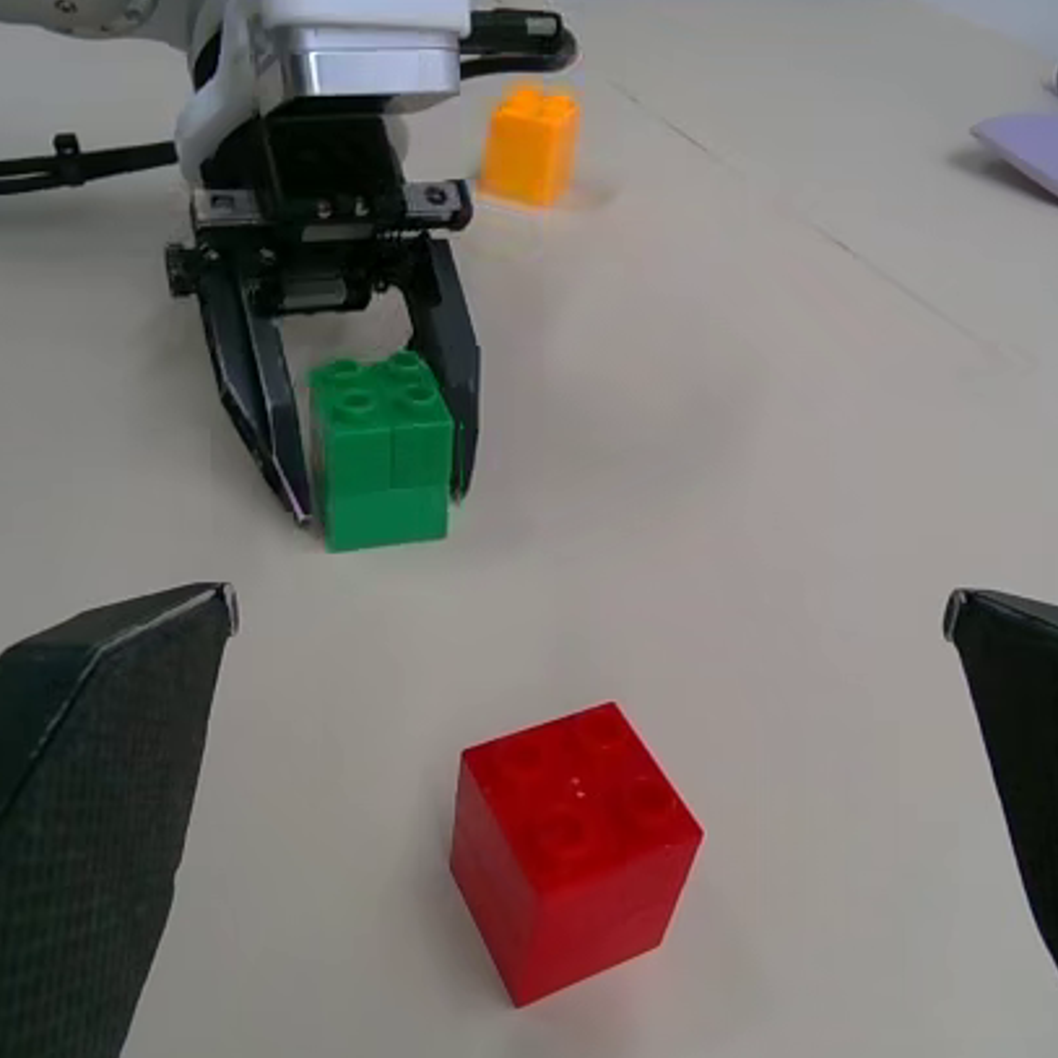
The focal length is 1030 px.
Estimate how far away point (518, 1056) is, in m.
0.169
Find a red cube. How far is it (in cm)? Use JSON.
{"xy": [575, 846], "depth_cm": 15.9}
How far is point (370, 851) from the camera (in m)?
0.194
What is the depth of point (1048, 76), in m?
0.705
